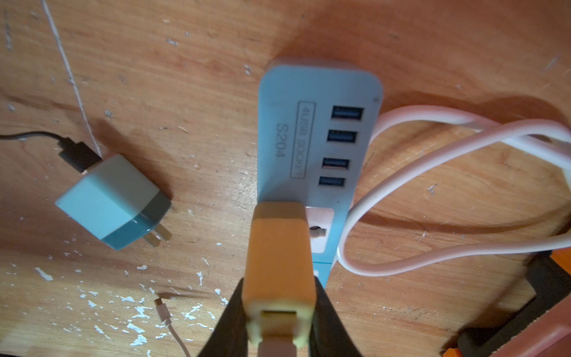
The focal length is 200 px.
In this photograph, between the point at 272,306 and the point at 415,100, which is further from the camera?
the point at 415,100

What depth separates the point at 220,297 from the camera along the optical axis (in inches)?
8.16

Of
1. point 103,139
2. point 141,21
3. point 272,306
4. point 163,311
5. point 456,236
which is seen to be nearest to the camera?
point 272,306

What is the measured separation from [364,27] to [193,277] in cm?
22.1

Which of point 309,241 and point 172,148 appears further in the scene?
point 172,148

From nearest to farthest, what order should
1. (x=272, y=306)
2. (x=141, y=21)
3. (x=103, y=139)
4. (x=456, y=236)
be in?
(x=272, y=306) → (x=141, y=21) → (x=103, y=139) → (x=456, y=236)

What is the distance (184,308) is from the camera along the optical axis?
8.65 inches

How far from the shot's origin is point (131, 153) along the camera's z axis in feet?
0.419

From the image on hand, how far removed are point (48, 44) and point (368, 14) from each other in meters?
0.155

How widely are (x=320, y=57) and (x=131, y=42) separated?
0.093 metres

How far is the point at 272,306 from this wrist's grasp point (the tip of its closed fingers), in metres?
0.027

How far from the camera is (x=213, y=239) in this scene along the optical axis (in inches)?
6.49

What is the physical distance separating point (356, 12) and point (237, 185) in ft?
0.359

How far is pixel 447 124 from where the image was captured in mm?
113

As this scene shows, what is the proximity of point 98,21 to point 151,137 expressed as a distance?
0.179 feet

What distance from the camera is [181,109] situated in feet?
0.371

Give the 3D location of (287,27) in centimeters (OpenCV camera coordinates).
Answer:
(0.4, -6.3, 9.3)

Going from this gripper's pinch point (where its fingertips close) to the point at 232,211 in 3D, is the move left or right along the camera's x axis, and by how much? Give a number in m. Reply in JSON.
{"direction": "left", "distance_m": 0.035}

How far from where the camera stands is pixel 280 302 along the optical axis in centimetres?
6.9

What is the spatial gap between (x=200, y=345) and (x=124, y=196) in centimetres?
25.1

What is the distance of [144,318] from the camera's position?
0.768 feet

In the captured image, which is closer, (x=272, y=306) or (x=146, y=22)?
(x=272, y=306)

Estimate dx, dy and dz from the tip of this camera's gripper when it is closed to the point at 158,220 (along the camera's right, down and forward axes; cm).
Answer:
(-7.9, -2.3, 3.4)

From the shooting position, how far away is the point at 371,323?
0.743ft

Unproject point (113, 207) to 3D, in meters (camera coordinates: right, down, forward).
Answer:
(-0.095, 0.018, 0.114)

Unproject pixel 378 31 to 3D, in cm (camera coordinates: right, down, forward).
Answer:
(4.6, -6.2, 9.3)

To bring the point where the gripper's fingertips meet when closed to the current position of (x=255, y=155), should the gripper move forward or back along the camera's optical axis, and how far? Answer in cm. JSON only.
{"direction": "forward", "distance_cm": 3.1}
